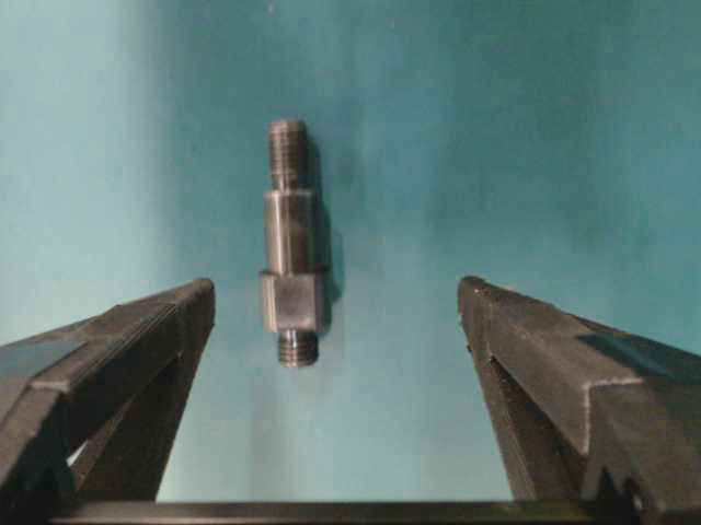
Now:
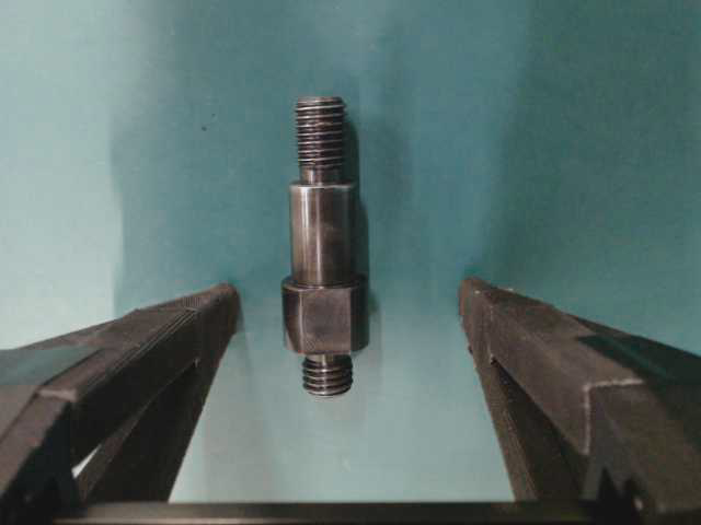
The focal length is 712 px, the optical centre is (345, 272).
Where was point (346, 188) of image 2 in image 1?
[310, 194]
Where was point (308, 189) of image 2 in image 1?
[278, 196]
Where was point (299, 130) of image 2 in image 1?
[271, 149]
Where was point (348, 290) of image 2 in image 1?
[312, 277]
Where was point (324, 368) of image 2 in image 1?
[295, 343]
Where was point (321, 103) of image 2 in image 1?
[288, 127]
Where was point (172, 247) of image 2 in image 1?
[167, 246]
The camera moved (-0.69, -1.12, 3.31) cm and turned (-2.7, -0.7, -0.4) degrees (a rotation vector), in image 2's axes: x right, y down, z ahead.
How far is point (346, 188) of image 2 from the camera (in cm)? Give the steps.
Same point in image 1: (310, 194)
Lens distortion: small
With the camera's turn undone = (310, 194) rotated by (2.7, 0.7, 0.4) degrees = (319, 160)
Shift in y = 160 − 188 = -28 px
Pixels from centre = 160 − 272 = -112 px
Depth = (focal length × move down − pixels from centre × move ahead) ÷ shift = (712 × (-1.12) − (-112) × 3.31) ÷ (-28) = (-797.44 − (-370.72)) ÷ (-28) = -426.72 ÷ (-28) = 15.2 cm
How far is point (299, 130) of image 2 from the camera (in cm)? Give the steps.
Same point in image 1: (271, 149)
Lens distortion: small
With the camera's turn undone = (271, 149) rotated by (2.7, 0.7, 0.4) degrees = (280, 114)
Shift in x = 280 − 299 = -19 px
Pixels from centre = 280 − 345 = -65 px
Depth = (focal length × move right − pixels from centre × move ahead) ÷ shift = (712 × (-0.69) − (-65) × 3.31) ÷ (-19) = (-491.28 − (-215.15)) ÷ (-19) = -276.13 ÷ (-19) = 14.5 cm
